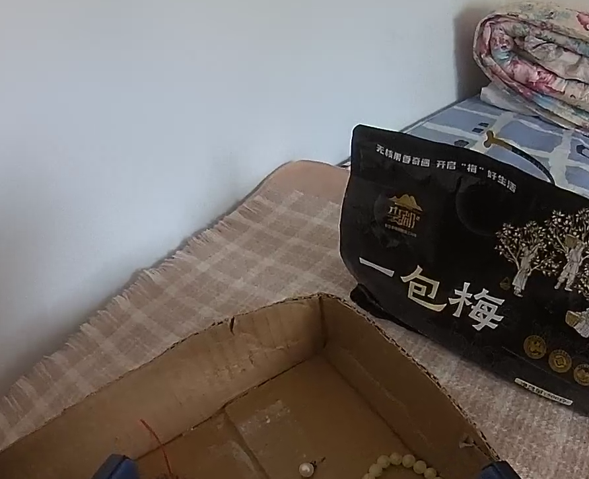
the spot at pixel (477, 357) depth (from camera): 25.7cm.
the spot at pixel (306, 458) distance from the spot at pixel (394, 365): 7.5cm.
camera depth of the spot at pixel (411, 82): 74.8cm.
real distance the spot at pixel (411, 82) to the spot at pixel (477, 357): 64.1cm.
